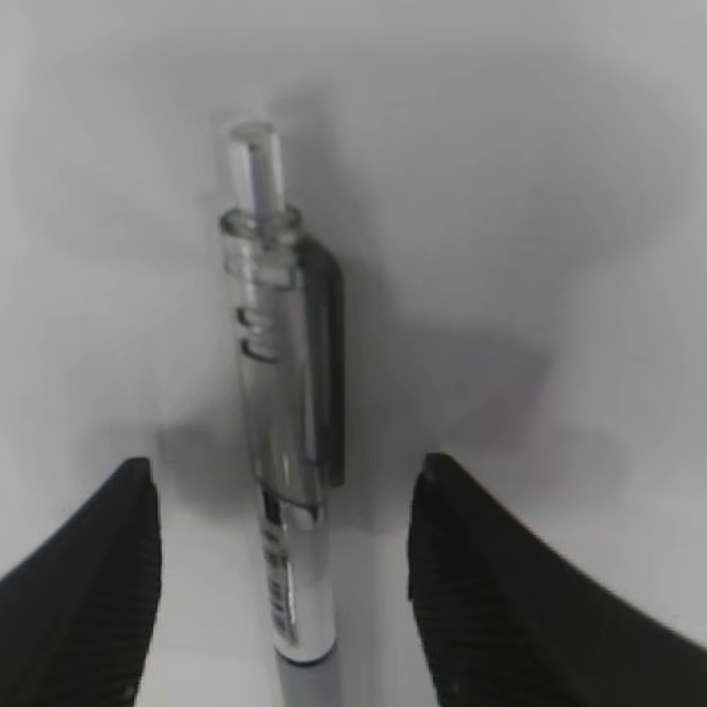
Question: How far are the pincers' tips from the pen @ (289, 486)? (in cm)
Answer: 1

